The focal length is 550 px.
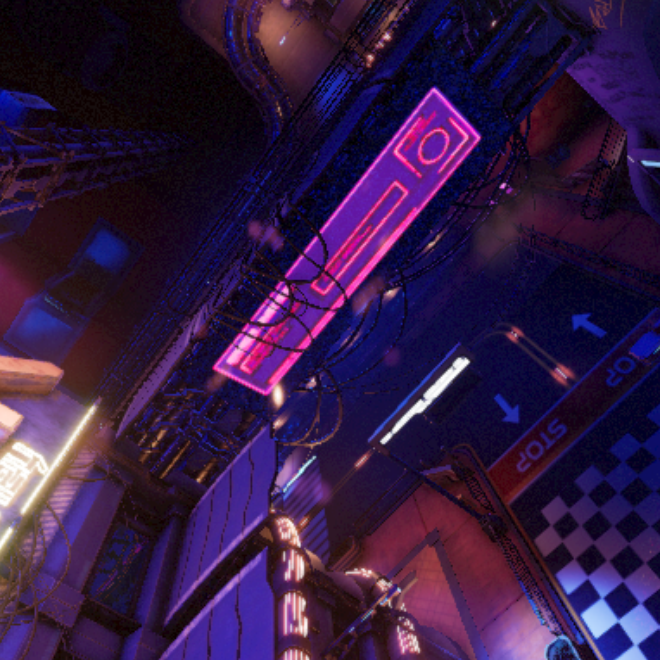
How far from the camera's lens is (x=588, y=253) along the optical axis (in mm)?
31612

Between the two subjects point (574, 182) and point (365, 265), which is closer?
point (365, 265)

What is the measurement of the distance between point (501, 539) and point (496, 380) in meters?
10.7

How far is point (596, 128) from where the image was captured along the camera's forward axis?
39.9 metres

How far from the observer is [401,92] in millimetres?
17698

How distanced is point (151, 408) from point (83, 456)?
6.93 metres

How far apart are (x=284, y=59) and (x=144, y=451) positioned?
121 ft

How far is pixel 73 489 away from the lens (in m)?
13.7

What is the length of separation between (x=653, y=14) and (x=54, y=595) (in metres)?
21.8

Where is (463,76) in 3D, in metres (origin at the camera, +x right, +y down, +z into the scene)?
(4.14, -8.00, 18.14)

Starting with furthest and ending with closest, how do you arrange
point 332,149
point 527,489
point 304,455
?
point 304,455 → point 527,489 → point 332,149

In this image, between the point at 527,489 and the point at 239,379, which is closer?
the point at 239,379

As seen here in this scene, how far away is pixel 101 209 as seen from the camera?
2044 inches

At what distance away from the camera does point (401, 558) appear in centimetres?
2804

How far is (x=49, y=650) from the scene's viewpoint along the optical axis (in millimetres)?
10306

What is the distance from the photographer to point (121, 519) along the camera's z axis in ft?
50.0

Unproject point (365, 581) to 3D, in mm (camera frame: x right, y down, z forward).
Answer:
(1267, 9653, 21169)

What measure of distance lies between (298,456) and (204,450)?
25.3 metres

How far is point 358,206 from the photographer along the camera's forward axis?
62.7ft

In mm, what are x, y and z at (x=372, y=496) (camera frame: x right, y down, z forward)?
(2458, 10314, 34220)

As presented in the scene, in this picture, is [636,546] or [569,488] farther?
[569,488]

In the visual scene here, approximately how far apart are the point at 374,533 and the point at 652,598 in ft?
51.8

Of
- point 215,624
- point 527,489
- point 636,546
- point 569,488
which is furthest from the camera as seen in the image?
point 527,489
